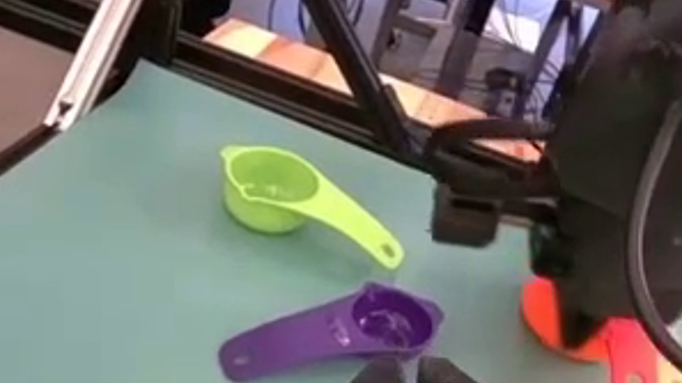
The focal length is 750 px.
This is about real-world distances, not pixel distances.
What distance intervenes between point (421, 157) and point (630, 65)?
364mm

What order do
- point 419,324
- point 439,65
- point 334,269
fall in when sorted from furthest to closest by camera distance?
point 439,65
point 334,269
point 419,324

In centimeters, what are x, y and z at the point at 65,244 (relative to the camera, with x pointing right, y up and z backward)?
(-16.3, -3.2, -44.4)

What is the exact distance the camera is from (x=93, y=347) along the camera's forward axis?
1.264 feet

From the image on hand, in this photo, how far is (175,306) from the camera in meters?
0.424

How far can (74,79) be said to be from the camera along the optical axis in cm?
56.0

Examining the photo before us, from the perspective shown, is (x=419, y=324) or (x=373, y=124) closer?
(x=419, y=324)

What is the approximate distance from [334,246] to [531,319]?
0.458ft

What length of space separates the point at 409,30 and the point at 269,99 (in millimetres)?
2275

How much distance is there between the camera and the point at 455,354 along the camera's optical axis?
447mm

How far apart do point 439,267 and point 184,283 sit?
0.177 metres

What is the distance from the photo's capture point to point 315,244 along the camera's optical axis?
0.503m

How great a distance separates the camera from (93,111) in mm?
573

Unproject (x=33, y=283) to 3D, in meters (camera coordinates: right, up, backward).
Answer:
(-0.170, -0.051, -0.413)

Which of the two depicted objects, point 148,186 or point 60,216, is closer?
point 60,216

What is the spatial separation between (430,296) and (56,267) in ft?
0.758

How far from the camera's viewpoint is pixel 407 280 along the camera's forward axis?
0.495 m

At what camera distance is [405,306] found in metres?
0.450

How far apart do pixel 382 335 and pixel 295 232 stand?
11.3 cm

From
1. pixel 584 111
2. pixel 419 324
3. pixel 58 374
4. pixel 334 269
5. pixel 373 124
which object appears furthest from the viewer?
pixel 373 124

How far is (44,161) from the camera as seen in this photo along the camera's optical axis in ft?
1.667

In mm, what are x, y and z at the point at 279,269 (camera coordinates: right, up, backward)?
(-39, -50, -474)

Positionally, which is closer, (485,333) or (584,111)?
(584,111)
